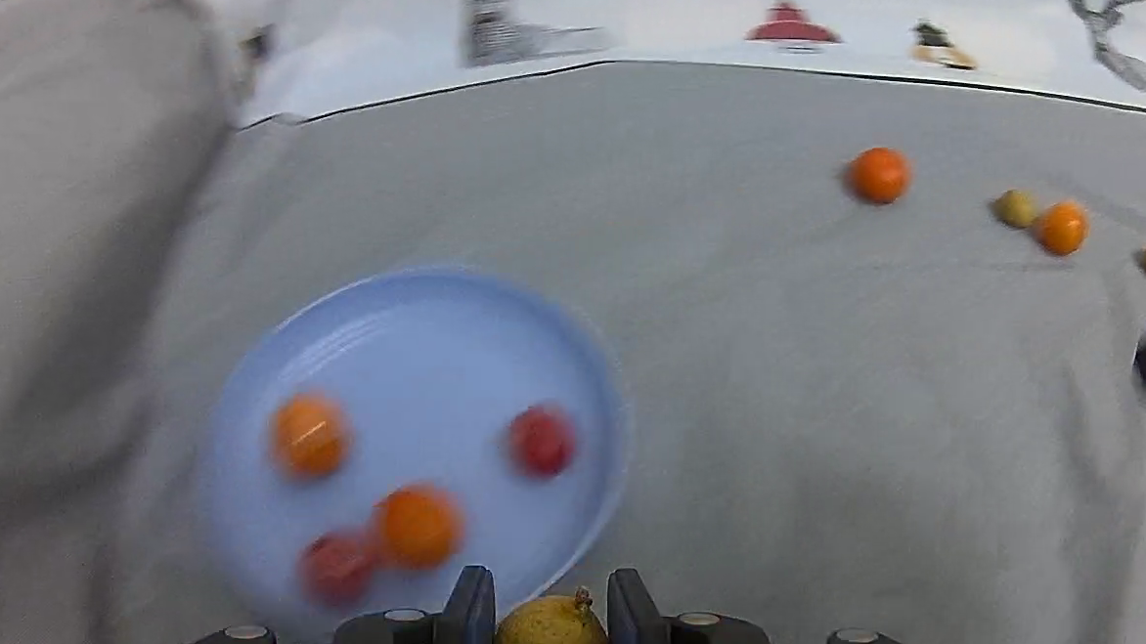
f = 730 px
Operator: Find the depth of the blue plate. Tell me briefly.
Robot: The blue plate lies at roughly 36.8 cm from the camera.
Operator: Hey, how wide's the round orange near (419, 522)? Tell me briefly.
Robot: Width-wise, the round orange near (419, 522) comes in at 3.5 cm.
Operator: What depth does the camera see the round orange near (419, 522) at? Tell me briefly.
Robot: The distance from the camera to the round orange near (419, 522) is 29.9 cm.
